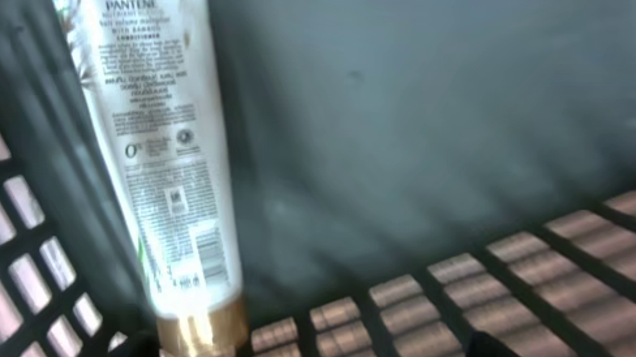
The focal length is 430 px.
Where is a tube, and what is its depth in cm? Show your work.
Location: (133, 14)
Endpoints: (108, 170), (225, 133)
Span in the image = sqrt((225 - 108)**2 + (170 - 133)**2) = 123 px
Actual span ~ 5.7 cm
Distance = focal length * actual span / span in the image = 430 * 5.7 / 123 = 19.9 cm
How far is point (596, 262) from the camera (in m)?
0.204
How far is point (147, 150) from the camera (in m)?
0.197
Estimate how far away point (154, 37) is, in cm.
19.5
